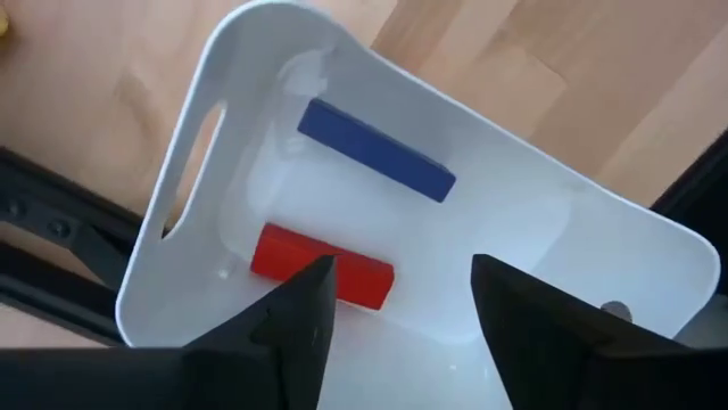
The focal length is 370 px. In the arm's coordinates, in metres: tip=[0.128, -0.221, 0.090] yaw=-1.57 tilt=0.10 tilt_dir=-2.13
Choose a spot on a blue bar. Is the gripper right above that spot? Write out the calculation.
Blue bar: at (375, 148)
Where the gripper would land: (371, 174)
Offset right in the picture: about 0.001 m
Offset up in the picture: about 0.016 m
Picture right, in the arm's axes = (cos(yaw), sin(yaw)) = (cos(-1.57), sin(-1.57)) = (0.001, -1.000)
Picture up, in the arm's axes = (-sin(yaw), cos(yaw)) = (1.000, 0.001)
Move = offset right * picture right + offset up * picture up = 0.001 * (0.001, -1.000) + 0.016 * (1.000, 0.001) = (0.016, -0.001) m
Goal = tip + move = (0.128, -0.221) + (0.016, -0.001) = (0.144, -0.222) m
Distance to move = sqrt(0.016^2 + (-0.001)^2) = 0.016 m
Lined up (within 0.02 m)? 0.016 < 0.02, so yes
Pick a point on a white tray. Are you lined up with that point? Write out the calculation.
White tray: at (535, 239)
Where the gripper would land: (371, 174)
Offset right in the picture: about 0.096 m
Offset up in the picture: about -0.041 m
Picture right, in the arm's axes = (cos(yaw), sin(yaw)) = (cos(-1.57), sin(-1.57)) = (0.001, -1.000)
Picture up, in the arm's axes = (-sin(yaw), cos(yaw)) = (1.000, 0.001)
Move = offset right * picture right + offset up * picture up = 0.096 * (0.001, -1.000) + (-0.041) * (1.000, 0.001) = (-0.041, -0.096) m
Goal = tip + move = (0.128, -0.221) + (-0.041, -0.096) = (0.087, -0.317) m
Distance to move = sqrt((-0.041)^2 + (-0.096)^2) = 0.104 m
Lined up (within 0.02 m)? 0.104 >= 0.02, so no
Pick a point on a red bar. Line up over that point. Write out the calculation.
Red bar: at (284, 252)
Where the gripper would land: (371, 174)
Offset right in the picture: about -0.047 m
Offset up in the picture: about -0.037 m
Picture right, in the arm's axes = (cos(yaw), sin(yaw)) = (cos(-1.57), sin(-1.57)) = (0.001, -1.000)
Picture up, in the arm's axes = (-sin(yaw), cos(yaw)) = (1.000, 0.001)
Move = offset right * picture right + offset up * picture up = -0.047 * (0.001, -1.000) + (-0.037) * (1.000, 0.001) = (-0.037, 0.047) m
Goal = tip + move = (0.128, -0.221) + (-0.037, 0.047) = (0.091, -0.174) m
Distance to move = sqrt((-0.037)^2 + 0.047^2) = 0.060 m
Lined up before the move (within 0.02 m)? 0.060 >= 0.02, so no
